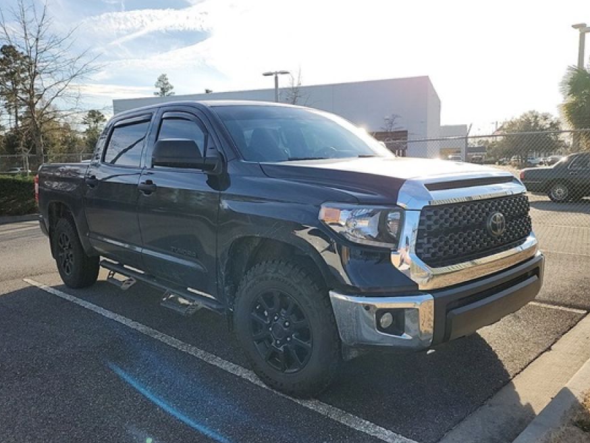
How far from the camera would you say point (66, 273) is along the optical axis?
5813 mm

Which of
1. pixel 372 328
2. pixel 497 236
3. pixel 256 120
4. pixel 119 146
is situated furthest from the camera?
pixel 119 146

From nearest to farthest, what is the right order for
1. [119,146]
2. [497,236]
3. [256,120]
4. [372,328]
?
[372,328] → [497,236] → [256,120] → [119,146]

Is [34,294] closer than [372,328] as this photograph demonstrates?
No

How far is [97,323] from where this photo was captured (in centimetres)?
460

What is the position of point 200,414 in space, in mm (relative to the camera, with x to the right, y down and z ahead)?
(-578, 1188, 2951)

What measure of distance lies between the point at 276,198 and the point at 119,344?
2.12 meters

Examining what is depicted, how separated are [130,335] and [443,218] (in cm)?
297

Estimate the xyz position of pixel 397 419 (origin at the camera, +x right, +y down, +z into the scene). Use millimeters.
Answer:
(619, 1192, 2883)

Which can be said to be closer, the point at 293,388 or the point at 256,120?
the point at 293,388

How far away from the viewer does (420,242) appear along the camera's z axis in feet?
8.75

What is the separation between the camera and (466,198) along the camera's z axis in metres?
2.88

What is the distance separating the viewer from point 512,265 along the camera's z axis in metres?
3.18

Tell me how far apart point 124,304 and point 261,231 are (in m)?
2.78

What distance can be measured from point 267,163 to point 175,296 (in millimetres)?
1663

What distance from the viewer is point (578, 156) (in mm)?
14312

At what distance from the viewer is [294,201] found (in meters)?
2.91

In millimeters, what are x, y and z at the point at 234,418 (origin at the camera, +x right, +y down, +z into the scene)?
(-366, 1192, 2910)

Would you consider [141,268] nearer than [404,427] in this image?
No

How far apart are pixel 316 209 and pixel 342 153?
4.11ft

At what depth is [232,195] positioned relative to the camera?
3319mm

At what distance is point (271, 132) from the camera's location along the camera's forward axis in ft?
12.6

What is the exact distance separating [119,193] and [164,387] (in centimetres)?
201
